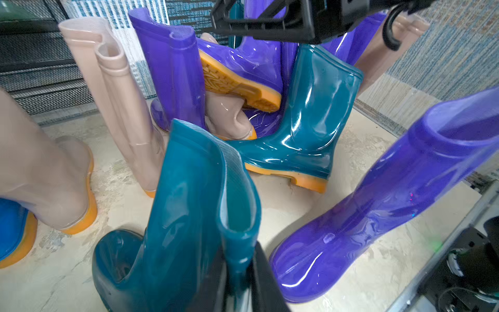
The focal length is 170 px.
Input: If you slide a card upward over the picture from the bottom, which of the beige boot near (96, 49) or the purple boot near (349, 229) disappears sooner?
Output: the purple boot
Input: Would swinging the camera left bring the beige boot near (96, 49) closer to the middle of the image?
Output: yes
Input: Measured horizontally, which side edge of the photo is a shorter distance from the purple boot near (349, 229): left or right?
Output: right
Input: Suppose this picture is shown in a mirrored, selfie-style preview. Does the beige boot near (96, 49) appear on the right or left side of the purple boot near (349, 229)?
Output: right
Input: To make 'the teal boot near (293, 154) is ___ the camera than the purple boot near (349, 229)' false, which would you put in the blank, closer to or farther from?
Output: closer to
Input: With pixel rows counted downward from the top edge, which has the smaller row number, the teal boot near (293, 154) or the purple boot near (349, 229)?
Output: the teal boot
